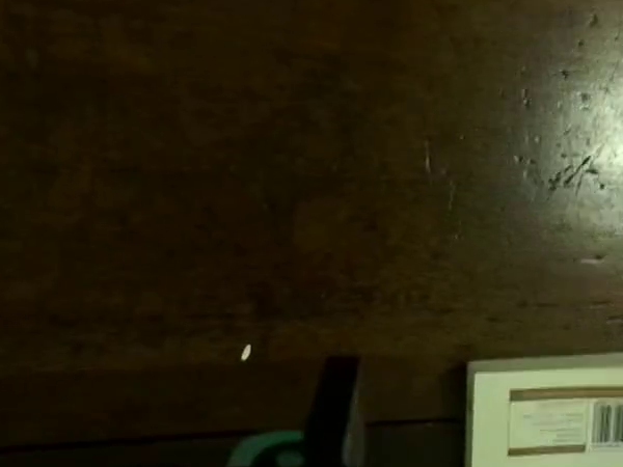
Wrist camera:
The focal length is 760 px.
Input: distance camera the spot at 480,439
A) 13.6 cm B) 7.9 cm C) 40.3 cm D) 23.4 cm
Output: C
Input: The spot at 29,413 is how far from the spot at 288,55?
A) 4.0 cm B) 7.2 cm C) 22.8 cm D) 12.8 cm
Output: C
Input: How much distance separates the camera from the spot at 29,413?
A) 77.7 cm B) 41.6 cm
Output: B
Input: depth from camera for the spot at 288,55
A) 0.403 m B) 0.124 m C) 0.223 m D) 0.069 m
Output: A
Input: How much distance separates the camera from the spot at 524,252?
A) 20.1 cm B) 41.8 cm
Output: B
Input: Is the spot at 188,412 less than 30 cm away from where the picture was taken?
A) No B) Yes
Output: A
